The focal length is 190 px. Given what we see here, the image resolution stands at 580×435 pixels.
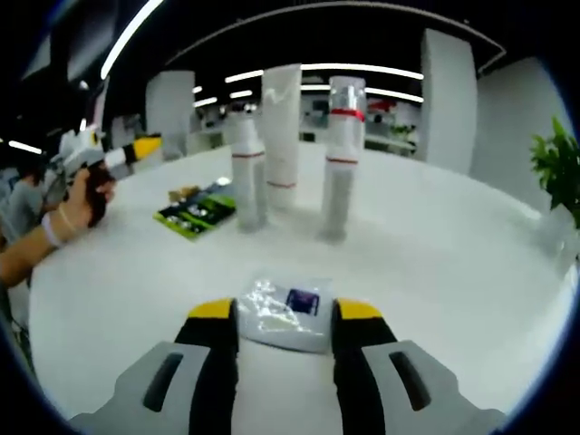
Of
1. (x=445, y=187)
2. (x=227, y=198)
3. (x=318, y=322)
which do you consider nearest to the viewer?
(x=318, y=322)

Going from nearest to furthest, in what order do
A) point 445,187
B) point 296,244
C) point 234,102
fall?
point 296,244 → point 445,187 → point 234,102

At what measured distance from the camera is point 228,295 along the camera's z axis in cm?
13.2

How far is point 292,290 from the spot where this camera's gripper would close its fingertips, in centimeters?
1.1

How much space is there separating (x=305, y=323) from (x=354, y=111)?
18.8 centimetres

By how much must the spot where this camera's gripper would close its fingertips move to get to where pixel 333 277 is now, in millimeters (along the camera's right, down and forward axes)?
(28, -5, 23)

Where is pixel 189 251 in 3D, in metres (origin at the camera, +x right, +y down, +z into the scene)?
(-0.098, 0.035, 0.176)

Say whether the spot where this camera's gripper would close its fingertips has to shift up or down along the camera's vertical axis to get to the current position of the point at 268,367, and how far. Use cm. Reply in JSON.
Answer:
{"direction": "down", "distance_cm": 3.1}

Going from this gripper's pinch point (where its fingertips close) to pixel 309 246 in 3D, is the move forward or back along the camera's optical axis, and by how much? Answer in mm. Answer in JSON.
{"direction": "forward", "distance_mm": 61}

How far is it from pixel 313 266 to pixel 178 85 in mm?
5019

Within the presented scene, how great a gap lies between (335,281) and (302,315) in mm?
45

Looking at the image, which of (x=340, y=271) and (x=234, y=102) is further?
(x=234, y=102)

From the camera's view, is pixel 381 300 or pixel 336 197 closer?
pixel 381 300

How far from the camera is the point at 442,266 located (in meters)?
0.15

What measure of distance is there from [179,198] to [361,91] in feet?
1.01

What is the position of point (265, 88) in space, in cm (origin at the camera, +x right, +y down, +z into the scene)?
(-2.6, -16.0, 19.9)

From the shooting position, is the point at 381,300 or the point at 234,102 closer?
the point at 381,300

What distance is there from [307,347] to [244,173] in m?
0.16

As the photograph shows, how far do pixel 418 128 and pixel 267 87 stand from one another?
194.30 inches

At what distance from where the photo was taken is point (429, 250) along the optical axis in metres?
0.17

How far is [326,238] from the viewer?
0.20 m

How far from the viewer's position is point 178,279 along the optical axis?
14.1 centimetres

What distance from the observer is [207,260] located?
16.6cm

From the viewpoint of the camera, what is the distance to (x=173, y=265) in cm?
15.6

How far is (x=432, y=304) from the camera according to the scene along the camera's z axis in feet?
0.37

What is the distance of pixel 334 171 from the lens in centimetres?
16.1

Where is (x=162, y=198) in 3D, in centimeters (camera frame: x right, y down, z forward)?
(-22.7, -3.4, 29.9)
